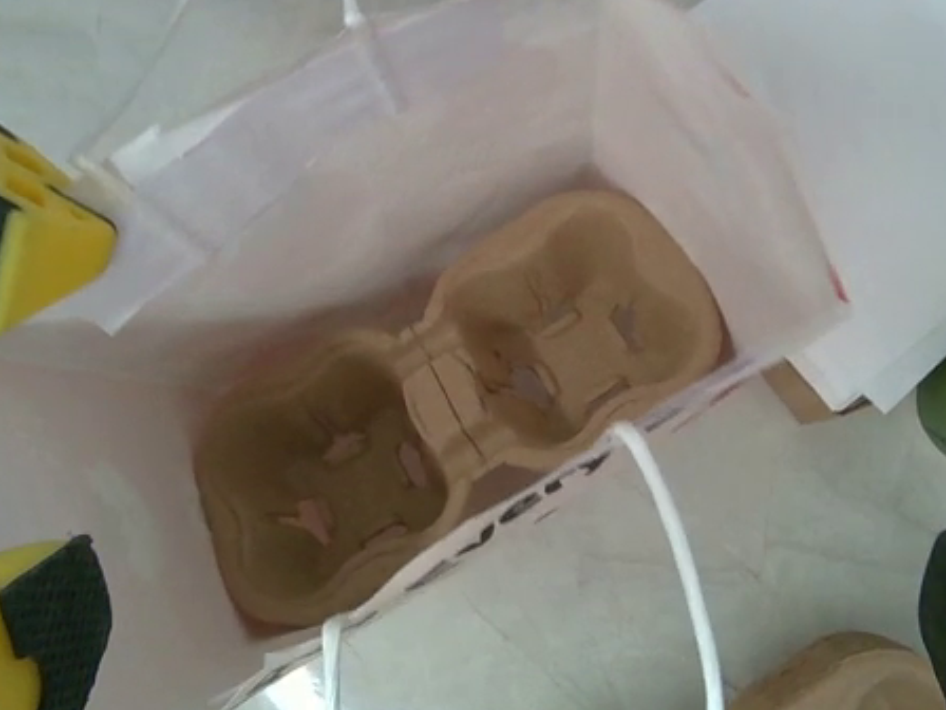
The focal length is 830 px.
> On screen, relative to the brown pulp cup carrier at (343, 459), is the cardboard carrier at (478, 237) up or down?
up
> To close up the space between the gripper and the brown pulp cup carrier at (343, 459), which way should the gripper move sideways?
left
> Keeping the gripper fixed, does the cardboard carrier at (478, 237) need to slide rightward to come in line with it? Yes or no?
yes
> would the gripper's fingertips end up beyond the brown pulp cup carrier at (343, 459) after going 40 centimetres forward? Yes or no?
yes
